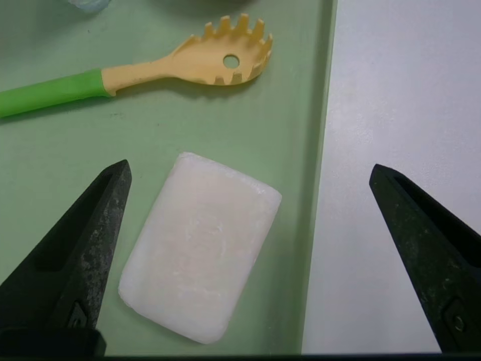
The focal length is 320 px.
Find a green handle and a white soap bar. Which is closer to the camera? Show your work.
Green handle: pixel (78, 86), depth: about 18.5 cm
White soap bar: pixel (187, 269), depth: about 15.8 cm
Comparison: 15.8 < 18.5
Closer to the camera: white soap bar
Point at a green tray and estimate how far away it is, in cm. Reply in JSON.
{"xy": [0, 173], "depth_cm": 19.3}
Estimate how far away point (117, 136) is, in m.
0.194
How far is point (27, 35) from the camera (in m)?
0.203
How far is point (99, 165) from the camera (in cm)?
19.2
